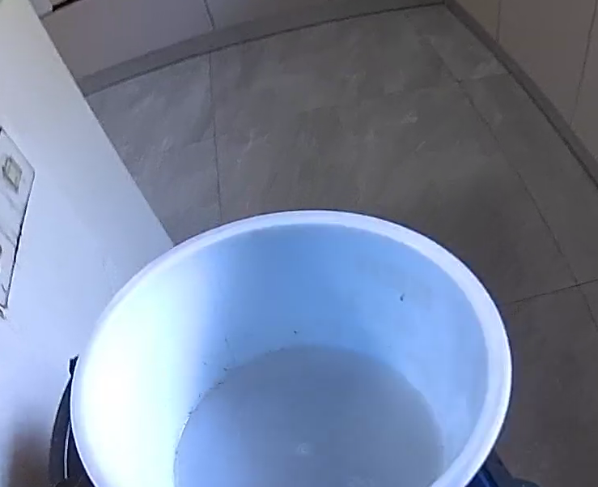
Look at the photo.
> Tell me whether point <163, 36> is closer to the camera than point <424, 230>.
No
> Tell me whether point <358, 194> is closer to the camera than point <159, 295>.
No
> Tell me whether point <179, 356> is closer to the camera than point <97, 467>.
No
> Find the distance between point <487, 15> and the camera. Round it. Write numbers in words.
Fifty-six inches
